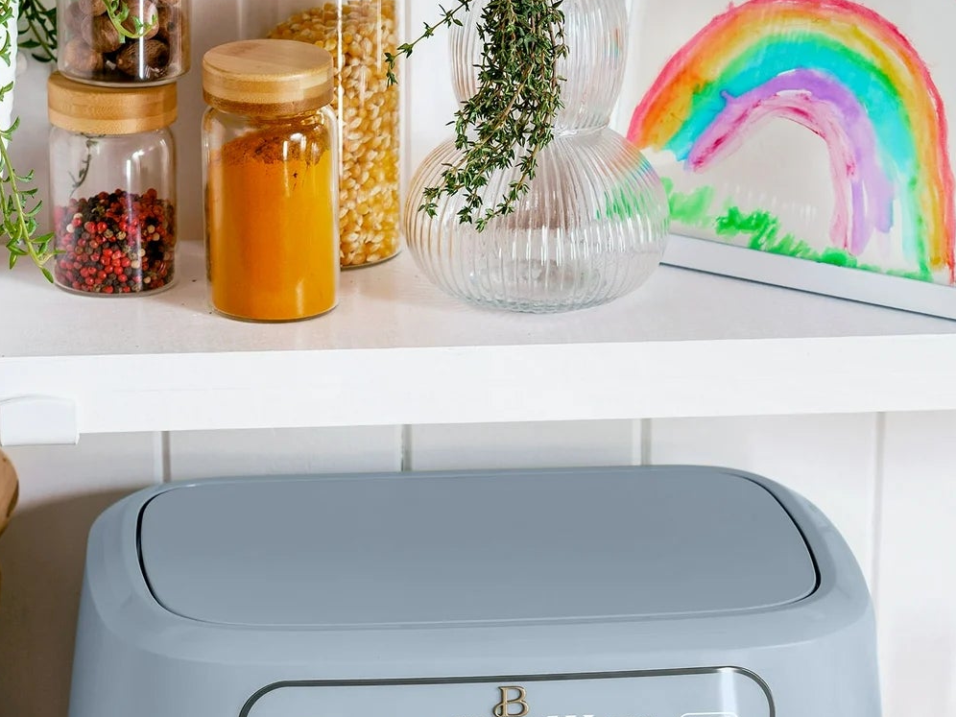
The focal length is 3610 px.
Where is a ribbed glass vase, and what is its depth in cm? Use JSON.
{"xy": [571, 174], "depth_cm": 158.0}
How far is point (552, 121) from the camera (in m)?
1.576
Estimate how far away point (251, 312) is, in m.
1.563
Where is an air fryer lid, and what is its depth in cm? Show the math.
Location: (473, 546)
Edges: (139, 552), (807, 546)
Apparent span = √((807 − 139)² + (552 − 546)²) = 668 px
Physical span ≈ 30.1 cm
Depth = focal length × physical span ÷ apparent span = 3610 × 30.1 ÷ 668 = 162.7 cm
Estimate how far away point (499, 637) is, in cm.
154.8
